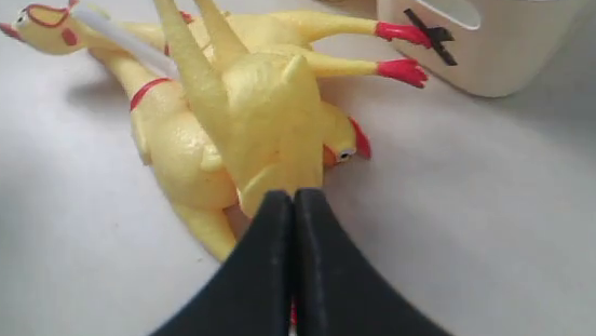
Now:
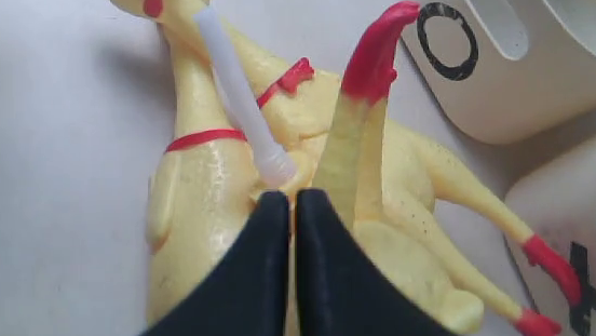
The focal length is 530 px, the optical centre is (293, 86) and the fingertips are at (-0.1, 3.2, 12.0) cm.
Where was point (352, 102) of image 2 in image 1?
out of view
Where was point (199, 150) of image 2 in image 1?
[145, 98]
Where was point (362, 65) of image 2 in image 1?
out of view
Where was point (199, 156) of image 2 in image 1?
[146, 101]
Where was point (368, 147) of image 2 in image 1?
[214, 23]
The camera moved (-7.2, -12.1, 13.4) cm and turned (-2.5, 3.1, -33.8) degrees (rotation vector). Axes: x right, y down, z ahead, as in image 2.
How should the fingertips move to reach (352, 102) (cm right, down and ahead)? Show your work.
Match in image 1: out of view, so can't triangulate
Estimated depth: about 19.5 cm
Right of the camera = (x - centre x) * depth / focal length = (352 - 293) * 19.5 / 530 = 2.2 cm
Down from the camera = (y - centre y) * depth / focal length = (102 - 86) * 19.5 / 530 = 0.6 cm
Offset = (right, down, depth) - fingertips = (2.2, 0.6, 19.5) - (-0.1, 3.2, 12.0) = (2.3, -2.6, 7.5) cm
Between the fingers? no
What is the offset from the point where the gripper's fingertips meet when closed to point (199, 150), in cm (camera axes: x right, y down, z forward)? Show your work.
Match in image 1: (145, 98)
Lens distortion: small
With the camera's turn undone = (145, 98) rotated by (2.5, -3.1, 33.8) degrees = (140, -18)
Parallax in y = -18 - 150 = -168 px
Pixels from centre = -18 - 86 = -104 px
Depth = (focal length * move down - pixels from centre * move ahead) / parallax = (530 * (-12.1) - (-104) * 13.4) / (-168) = (-6413 - (-1393.6)) / (-168) = -5019.4 / (-168) = 29.9 cm
Right of the camera = (x - centre x) * depth / focal length = (199 - 293) * 29.9 / 530 = -5.3 cm
Down from the camera = (y - centre y) * depth / focal length = (150 - 86) * 29.9 / 530 = 3.6 cm
Offset = (right, down, depth) - fingertips = (-5.3, 3.6, 29.9) - (-0.1, 3.2, 12.0) = (-5.2, 0.4, 17.9) cm
Between the fingers? no
